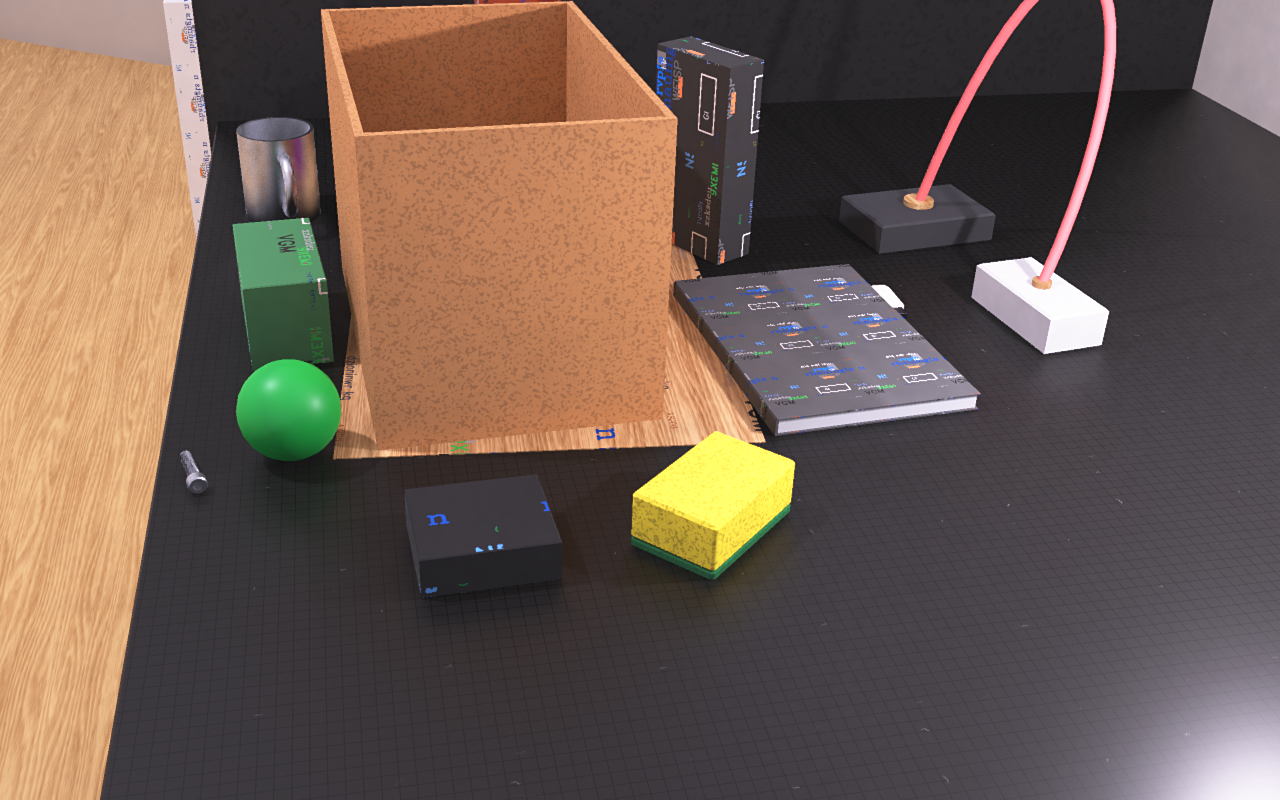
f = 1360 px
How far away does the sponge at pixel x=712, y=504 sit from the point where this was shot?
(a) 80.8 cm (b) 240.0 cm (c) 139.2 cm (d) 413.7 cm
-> (a) 80.8 cm
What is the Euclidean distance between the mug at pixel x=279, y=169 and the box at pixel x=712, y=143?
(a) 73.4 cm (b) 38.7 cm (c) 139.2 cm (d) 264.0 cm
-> (b) 38.7 cm
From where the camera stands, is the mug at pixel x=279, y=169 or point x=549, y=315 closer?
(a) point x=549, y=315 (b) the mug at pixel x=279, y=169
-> (a) point x=549, y=315
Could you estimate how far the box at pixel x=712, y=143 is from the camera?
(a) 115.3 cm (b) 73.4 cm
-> (a) 115.3 cm
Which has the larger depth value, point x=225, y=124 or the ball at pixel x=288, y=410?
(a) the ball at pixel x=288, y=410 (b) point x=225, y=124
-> (b) point x=225, y=124
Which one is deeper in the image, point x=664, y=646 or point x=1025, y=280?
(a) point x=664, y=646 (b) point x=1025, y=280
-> (b) point x=1025, y=280
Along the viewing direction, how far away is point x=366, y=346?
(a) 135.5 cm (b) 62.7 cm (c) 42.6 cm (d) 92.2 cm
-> (d) 92.2 cm
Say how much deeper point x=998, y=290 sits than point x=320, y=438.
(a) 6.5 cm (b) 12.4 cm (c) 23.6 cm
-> (c) 23.6 cm
